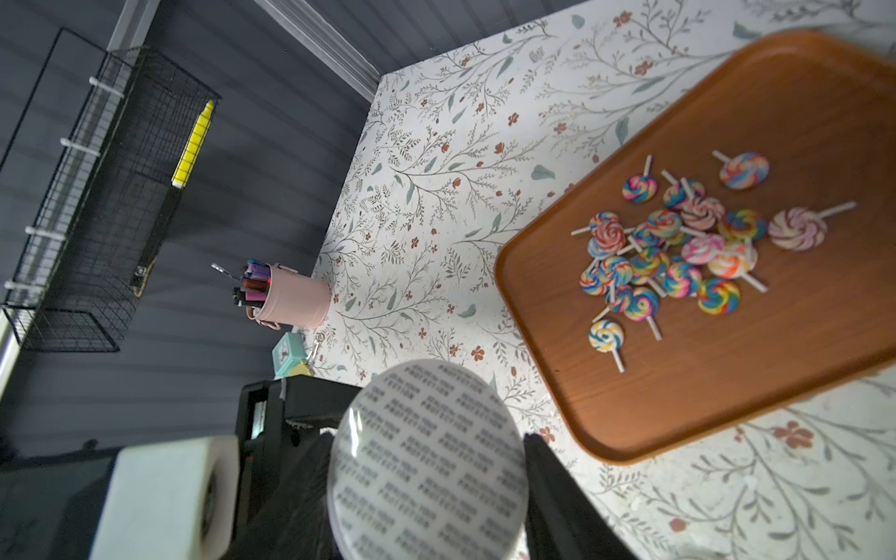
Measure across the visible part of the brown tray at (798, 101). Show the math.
Actual size ≈ 23.3 cm
Opposite edges: (669, 108), (787, 402)
Size in pixels = √((787 - 669)² + (402 - 108)²) = 317 px
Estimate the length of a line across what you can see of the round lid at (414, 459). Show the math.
Actual size ≈ 4.5 cm
Opposite edges: (330, 459), (524, 459)
Size in pixels = 524 - 330 = 194 px
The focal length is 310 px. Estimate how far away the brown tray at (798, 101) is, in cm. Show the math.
Distance from the camera = focal length × actual size / size in pixels = 310 × 23.3 / 317 = 22.8 cm
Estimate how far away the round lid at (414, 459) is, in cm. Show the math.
Distance from the camera = focal length × actual size / size in pixels = 310 × 4.5 / 194 = 7.2 cm
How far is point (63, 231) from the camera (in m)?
0.449
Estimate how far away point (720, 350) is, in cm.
22.9
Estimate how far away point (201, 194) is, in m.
0.569
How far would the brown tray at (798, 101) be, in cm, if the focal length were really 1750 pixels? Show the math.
Distance from the camera = focal length × actual size / size in pixels = 1750 × 23.3 / 317 = 128.6 cm
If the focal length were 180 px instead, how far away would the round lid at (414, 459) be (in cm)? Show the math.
Distance from the camera = focal length × actual size / size in pixels = 180 × 4.5 / 194 = 4.2 cm
